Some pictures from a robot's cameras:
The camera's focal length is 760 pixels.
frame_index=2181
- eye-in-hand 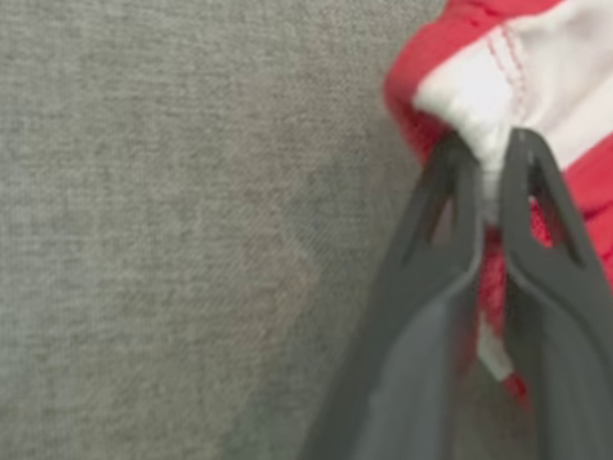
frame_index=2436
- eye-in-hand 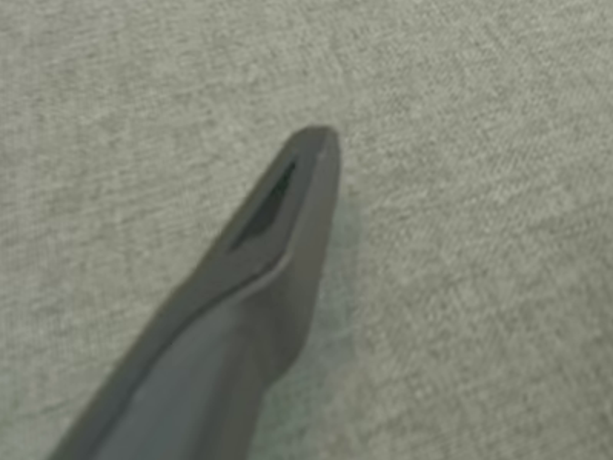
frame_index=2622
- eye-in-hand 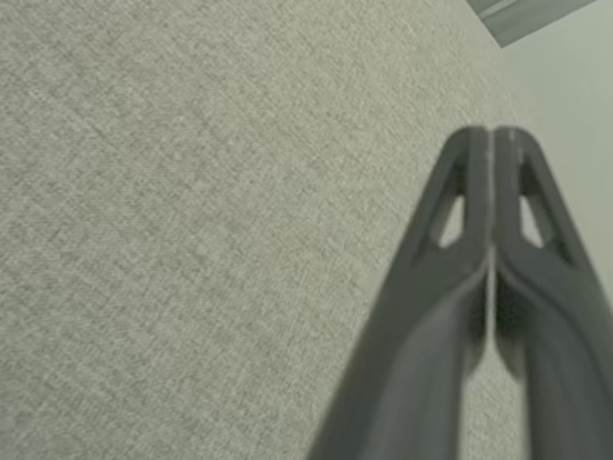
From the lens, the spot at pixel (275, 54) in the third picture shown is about 10.7 inches away.
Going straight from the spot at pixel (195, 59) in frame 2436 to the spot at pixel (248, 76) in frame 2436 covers 0.4 inches.
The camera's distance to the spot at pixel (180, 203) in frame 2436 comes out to 4.6 inches.
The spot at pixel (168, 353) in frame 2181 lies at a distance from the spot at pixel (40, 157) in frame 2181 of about 1.3 inches.
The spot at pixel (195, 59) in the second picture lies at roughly 5.3 inches from the camera.
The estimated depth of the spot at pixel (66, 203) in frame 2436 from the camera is 4.7 inches.
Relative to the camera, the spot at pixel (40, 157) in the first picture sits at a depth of 4.6 inches.
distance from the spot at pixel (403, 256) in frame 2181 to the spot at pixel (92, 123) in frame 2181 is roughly 2.4 inches
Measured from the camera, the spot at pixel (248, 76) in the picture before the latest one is 5.2 inches away.
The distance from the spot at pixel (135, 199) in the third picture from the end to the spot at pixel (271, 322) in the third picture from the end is 1.1 inches.
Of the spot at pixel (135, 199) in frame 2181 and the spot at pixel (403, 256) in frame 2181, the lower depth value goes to the spot at pixel (403, 256) in frame 2181.
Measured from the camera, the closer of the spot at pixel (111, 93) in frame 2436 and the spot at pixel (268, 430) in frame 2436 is the spot at pixel (268, 430) in frame 2436.
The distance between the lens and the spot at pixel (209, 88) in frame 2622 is 9.6 inches.
